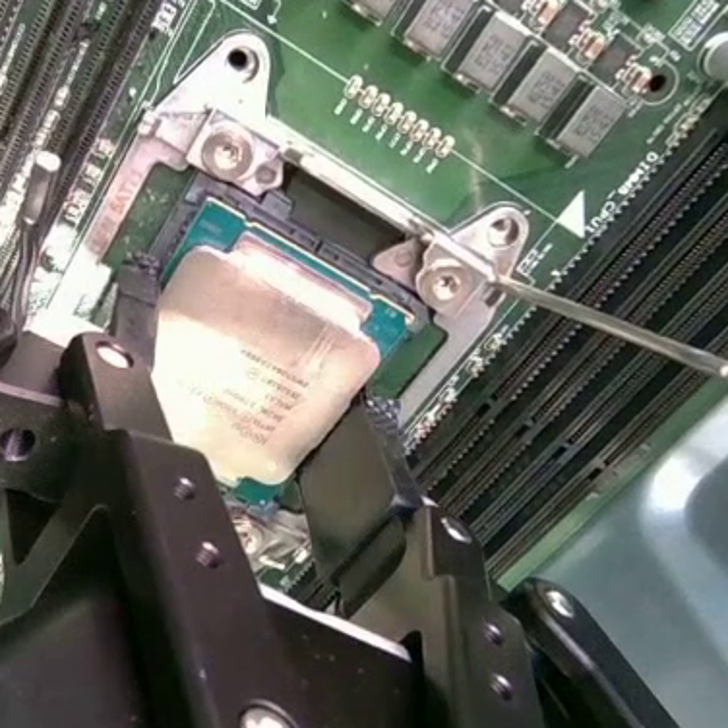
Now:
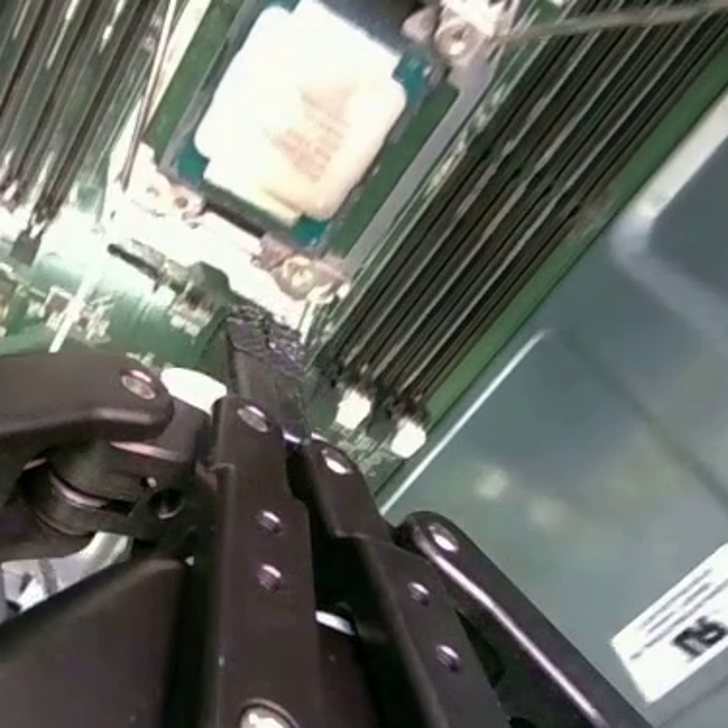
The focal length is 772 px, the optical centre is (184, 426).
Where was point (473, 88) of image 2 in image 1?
[466, 332]
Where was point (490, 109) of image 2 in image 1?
[488, 352]
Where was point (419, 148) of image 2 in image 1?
[396, 397]
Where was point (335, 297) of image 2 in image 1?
[291, 561]
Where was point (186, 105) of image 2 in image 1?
hidden
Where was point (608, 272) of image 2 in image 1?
[636, 549]
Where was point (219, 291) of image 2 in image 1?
hidden
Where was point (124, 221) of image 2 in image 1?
hidden
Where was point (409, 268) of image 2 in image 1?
hidden
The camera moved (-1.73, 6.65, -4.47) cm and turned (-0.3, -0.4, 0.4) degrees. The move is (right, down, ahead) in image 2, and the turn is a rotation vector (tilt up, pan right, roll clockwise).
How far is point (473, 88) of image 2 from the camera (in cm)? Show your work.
In image 1: (466, 332)
Lens distortion: small
Corrected for the turn = (466, 332) rotated by (0.3, 0.4, -0.4) degrees = (472, 326)
Disparity in y = 326 − 88 = 238 px
Pixels from centre = 326 − 426 = -100 px
Depth = (focal length × move down − pixels from centre × move ahead) ÷ disparity = (772 × 6.65 − (-100) × (-4.47)) ÷ 238 = (5133.8 − 447) ÷ 238 = 4686.8 ÷ 238 = 19.7 cm
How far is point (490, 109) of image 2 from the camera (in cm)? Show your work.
In image 1: (488, 352)
Lens distortion: small
Corrected for the turn = (488, 352) rotated by (0.3, 0.4, -0.4) degrees = (494, 346)
Disparity in y = 346 − 109 = 237 px
Pixels from centre = 346 − 426 = -80 px
Depth = (focal length × move down − pixels from centre × move ahead) ÷ disparity = (772 × 6.65 − (-80) × (-4.47)) ÷ 237 = (5133.8 − 357.6) ÷ 237 = 4776.2 ÷ 237 = 20.2 cm
